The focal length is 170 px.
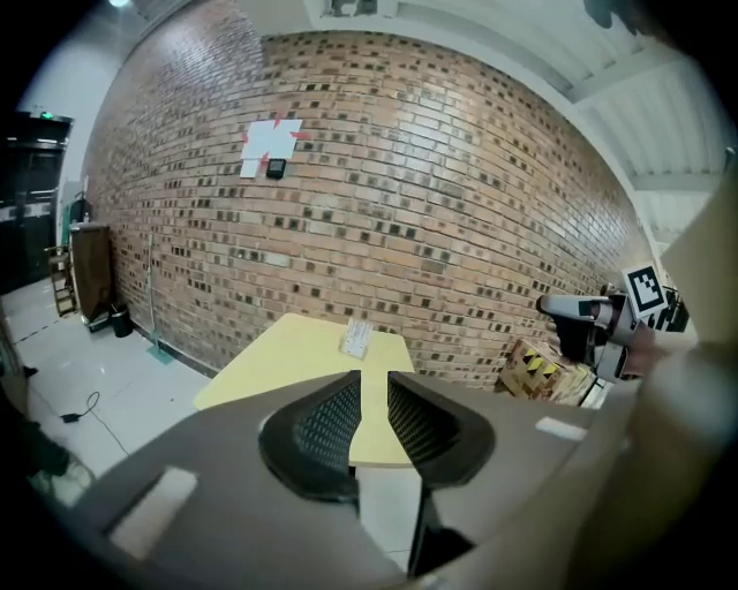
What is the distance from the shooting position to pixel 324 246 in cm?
75.5

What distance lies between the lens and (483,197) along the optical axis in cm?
68.9

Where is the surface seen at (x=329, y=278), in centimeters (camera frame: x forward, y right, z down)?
(79.5, -19.5, -5.7)

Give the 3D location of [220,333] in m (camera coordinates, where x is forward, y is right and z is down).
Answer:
(0.877, -0.946, 0.272)

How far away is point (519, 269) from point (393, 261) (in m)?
0.715

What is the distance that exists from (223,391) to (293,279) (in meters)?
0.563

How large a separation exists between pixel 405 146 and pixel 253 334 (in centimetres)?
124.7

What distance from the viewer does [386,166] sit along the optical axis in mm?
661

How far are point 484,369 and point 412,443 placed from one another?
120.8 cm

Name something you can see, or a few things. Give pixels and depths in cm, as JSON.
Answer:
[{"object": "table", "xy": [288, 357], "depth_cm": 53.4}, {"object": "small card holder", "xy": [358, 338], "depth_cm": 62.5}]

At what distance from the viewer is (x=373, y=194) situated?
695 mm

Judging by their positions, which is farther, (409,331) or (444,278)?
(409,331)

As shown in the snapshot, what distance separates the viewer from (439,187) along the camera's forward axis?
684 mm

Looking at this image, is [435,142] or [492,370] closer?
[435,142]

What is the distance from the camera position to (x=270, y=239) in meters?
0.741

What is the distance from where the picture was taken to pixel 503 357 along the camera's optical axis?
0.939 m

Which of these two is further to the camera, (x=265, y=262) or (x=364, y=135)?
(x=265, y=262)

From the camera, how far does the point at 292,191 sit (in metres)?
0.685
